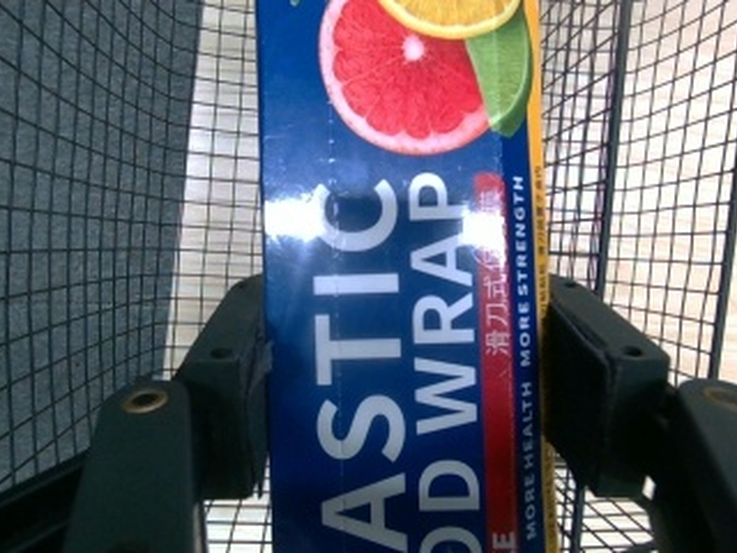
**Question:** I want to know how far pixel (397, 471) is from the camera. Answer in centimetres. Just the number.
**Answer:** 8.2

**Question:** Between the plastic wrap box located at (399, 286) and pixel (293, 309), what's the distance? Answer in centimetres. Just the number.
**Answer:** 1.8

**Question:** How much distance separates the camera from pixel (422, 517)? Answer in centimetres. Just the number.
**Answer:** 8.2

